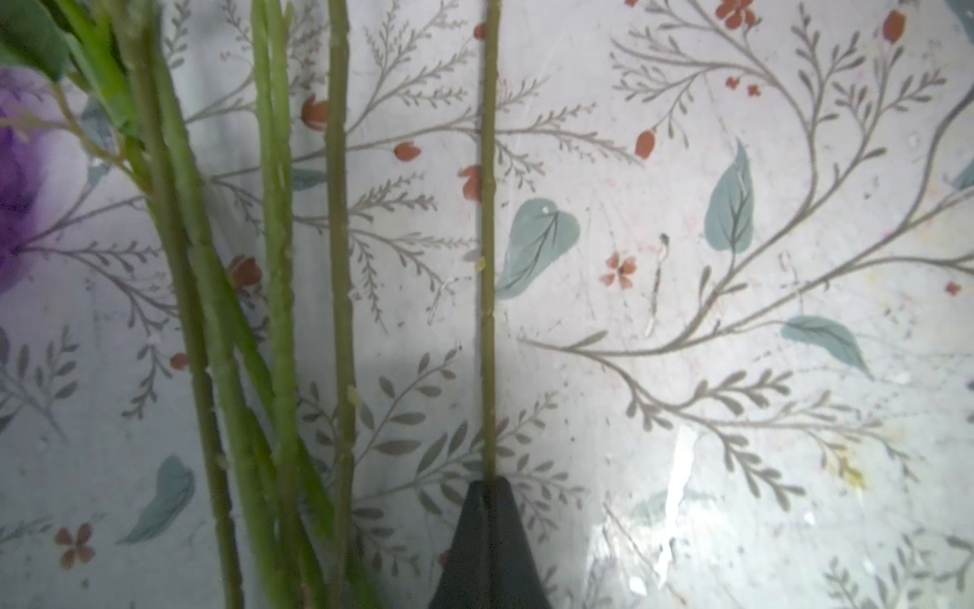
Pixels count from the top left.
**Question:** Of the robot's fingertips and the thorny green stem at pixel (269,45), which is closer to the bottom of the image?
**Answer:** the robot's fingertips

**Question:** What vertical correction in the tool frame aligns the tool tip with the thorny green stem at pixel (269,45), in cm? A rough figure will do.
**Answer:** up 11 cm

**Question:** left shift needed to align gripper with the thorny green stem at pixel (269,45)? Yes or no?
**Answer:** yes

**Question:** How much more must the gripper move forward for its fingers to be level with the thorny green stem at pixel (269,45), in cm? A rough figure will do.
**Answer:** 7 cm

